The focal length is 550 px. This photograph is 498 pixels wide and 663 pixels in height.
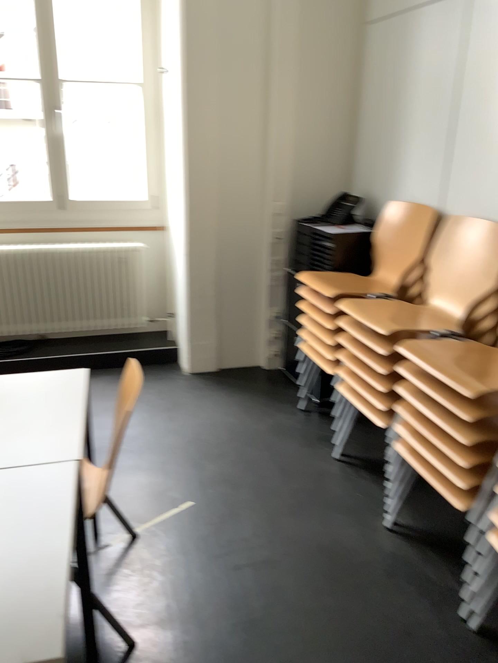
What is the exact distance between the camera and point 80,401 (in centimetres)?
176

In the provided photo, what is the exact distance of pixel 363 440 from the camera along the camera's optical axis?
271 centimetres

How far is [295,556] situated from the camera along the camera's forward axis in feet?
7.04

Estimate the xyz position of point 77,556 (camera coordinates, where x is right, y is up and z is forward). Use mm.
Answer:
(-501, -686, 1627)

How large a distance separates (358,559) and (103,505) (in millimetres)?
1065

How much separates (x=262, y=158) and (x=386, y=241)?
38.2 inches

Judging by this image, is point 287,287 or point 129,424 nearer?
point 129,424

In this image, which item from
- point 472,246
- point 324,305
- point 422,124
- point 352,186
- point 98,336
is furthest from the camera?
point 98,336

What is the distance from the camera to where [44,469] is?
4.66 ft

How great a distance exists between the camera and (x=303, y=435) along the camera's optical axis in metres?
3.03

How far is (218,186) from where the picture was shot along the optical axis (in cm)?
340

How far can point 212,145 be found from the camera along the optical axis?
10.8 ft

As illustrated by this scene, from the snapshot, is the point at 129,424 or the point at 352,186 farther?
the point at 352,186

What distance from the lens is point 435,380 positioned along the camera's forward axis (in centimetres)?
188

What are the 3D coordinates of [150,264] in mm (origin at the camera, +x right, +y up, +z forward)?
(-699, 431, 3959)

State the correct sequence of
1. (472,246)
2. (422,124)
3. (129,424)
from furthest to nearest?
(129,424) → (422,124) → (472,246)

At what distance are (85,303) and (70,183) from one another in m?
0.80

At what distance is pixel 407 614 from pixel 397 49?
104 inches

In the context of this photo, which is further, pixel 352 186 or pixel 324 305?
pixel 352 186

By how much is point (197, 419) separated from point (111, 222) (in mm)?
1557

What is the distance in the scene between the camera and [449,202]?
2611 millimetres

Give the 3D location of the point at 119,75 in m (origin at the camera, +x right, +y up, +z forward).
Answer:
(-0.82, 1.58, 3.50)

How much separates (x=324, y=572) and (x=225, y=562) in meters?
0.37
